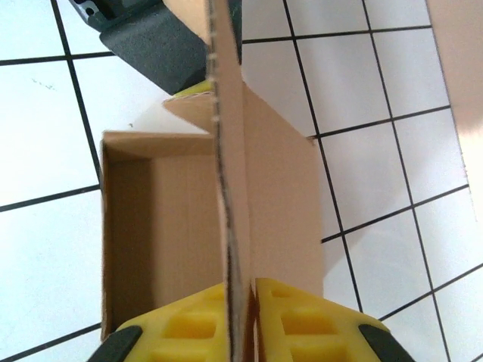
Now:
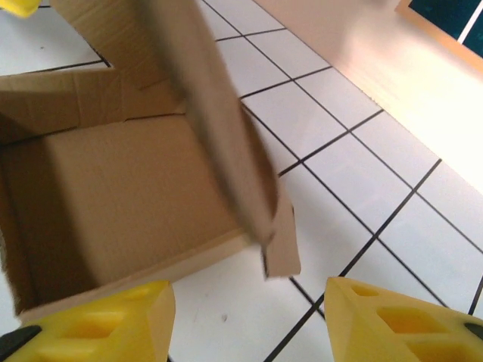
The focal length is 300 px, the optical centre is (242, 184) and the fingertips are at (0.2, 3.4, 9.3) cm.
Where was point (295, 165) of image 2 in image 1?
[336, 236]
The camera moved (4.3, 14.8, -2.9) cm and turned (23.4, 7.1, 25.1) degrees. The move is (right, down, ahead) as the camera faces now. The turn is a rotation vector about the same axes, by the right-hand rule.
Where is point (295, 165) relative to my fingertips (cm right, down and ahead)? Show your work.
In image 1: (336, 236)
Lens distortion: small
Corrected for the turn = (336, 236) rotated by (-23.4, -7.1, -25.1) degrees = (350, 326)
Shift in y = 326 − 165 = 161 px
Pixels from centre = 326 − 184 = 142 px
Depth = (focal length × move down − pixels from centre × move ahead) / shift = (300 × 14.8 − 142 × (-2.9)) / 161 = (4440 − (-411.8)) / 161 = 4851.8 / 161 = 30.1 cm
Right of the camera = (x − centre x) × depth / focal length = (295 − 242) × 30.1 / 300 = 5.3 cm
Down from the camera = (y − centre y) × depth / focal length = (165 − 184) × 30.1 / 300 = -1.9 cm
From the fingertips = (right, down, depth) − fingertips = (5.3, -1.9, 30.1) − (0.2, 3.4, 9.3) = (5.1, -5.3, 20.8) cm
Between the fingers? no
